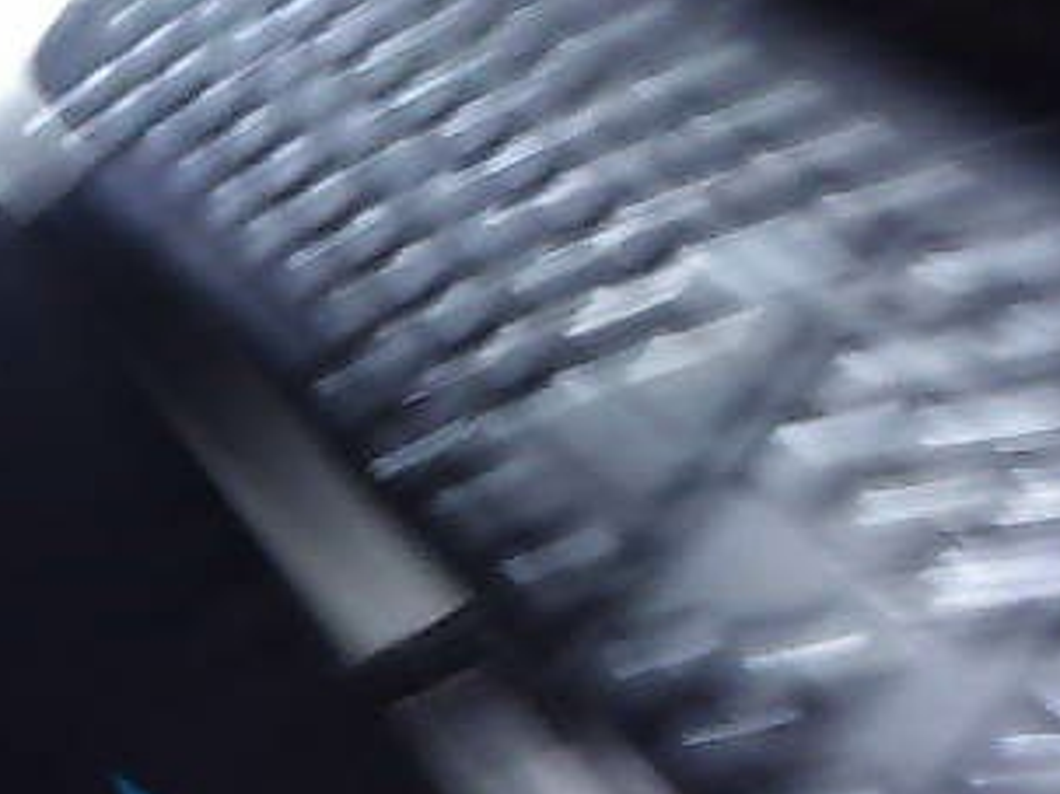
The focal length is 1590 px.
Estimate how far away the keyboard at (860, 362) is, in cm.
32.6
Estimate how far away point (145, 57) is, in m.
0.50
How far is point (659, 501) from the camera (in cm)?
33.6
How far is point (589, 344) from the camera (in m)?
0.36
